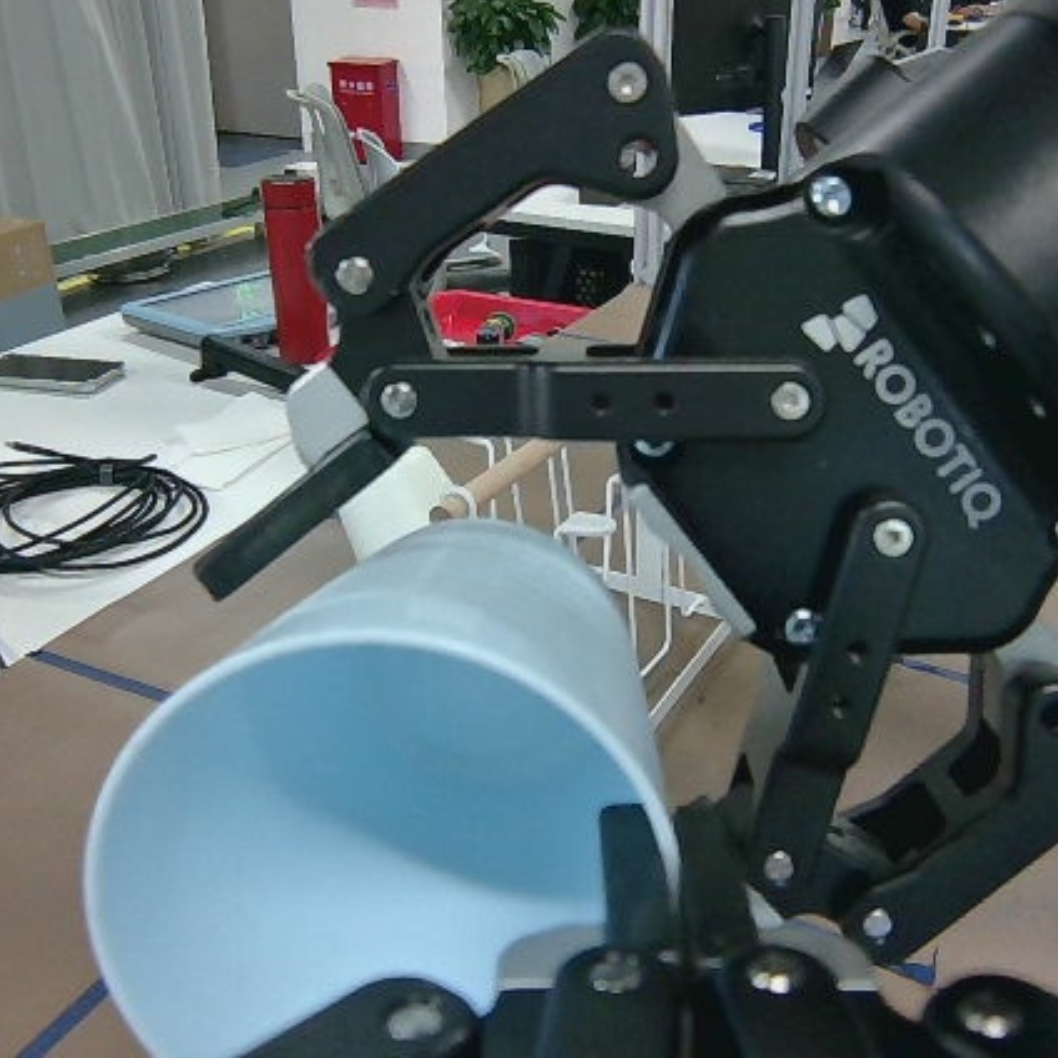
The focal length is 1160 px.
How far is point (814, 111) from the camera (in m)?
0.211
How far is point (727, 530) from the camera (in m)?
0.173
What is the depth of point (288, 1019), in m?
0.170
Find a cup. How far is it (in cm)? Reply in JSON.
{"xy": [368, 802], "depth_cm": 21.1}
